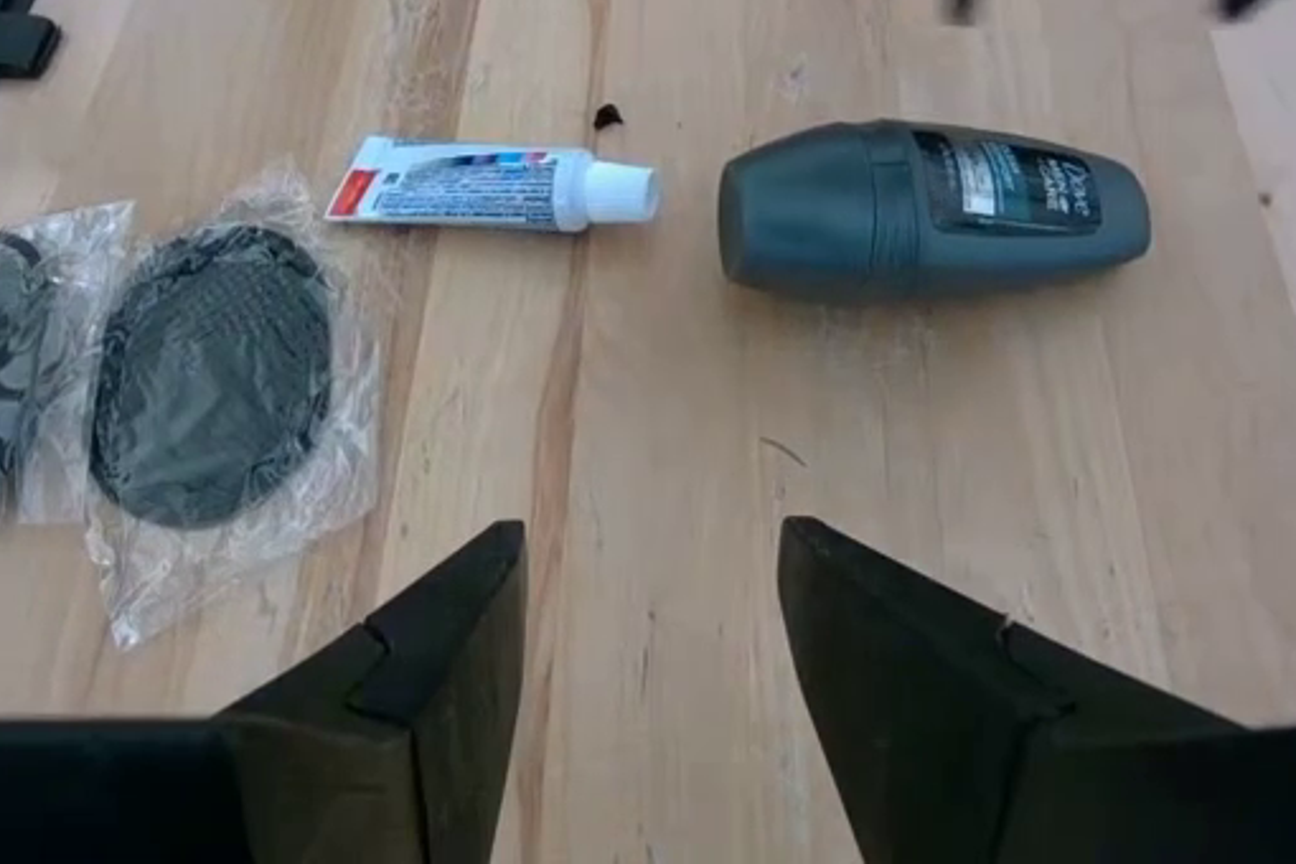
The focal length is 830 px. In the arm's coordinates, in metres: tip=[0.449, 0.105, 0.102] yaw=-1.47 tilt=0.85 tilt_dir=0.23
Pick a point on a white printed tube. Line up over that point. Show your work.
White printed tube: pixel (491, 186)
Where the gripper would land: (681, 680)
Gap right in the image: about -0.047 m
Gap up in the image: about 0.136 m
Image right, in the arm's axes = (cos(yaw), sin(yaw)) = (cos(-1.47), sin(-1.47)) = (0.101, -0.995)
Image up, in the arm's axes = (-sin(yaw), cos(yaw)) = (0.995, 0.101)
Move = gap right * image right + gap up * image up = -0.047 * (0.101, -0.995) + 0.136 * (0.995, 0.101) = (0.131, 0.061) m
Goal = tip + move = (0.449, 0.105) + (0.131, 0.061) = (0.580, 0.166) m
Distance to move = sqrt(0.131^2 + 0.061^2) = 0.145 m
Lined up to begin with (within 0.02 m)? 0.145 >= 0.02, so no
